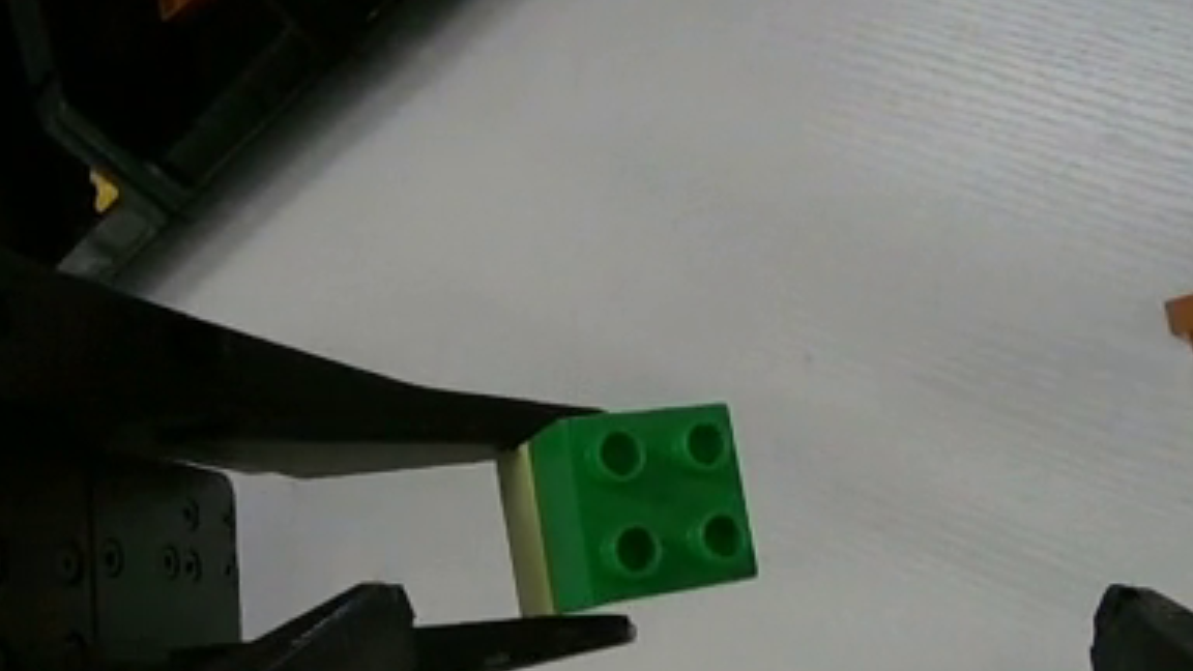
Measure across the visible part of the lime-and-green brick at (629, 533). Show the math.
True size ~ 3.1 cm
Endpoints: (609, 415), (641, 598)
Apparent size = sqrt((641 - 609)**2 + (598 - 415)**2) = 186 px
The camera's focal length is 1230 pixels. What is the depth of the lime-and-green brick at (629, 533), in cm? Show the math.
Distance = focal length * true size / apparent size = 1230 * 3.1 / 186 = 20.5 cm
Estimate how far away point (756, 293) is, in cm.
41.7
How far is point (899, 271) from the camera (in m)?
0.39
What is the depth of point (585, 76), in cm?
46.0
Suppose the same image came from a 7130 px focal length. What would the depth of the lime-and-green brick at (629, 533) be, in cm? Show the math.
Distance = focal length * true size / apparent size = 7130 * 3.1 / 186 = 118.8 cm
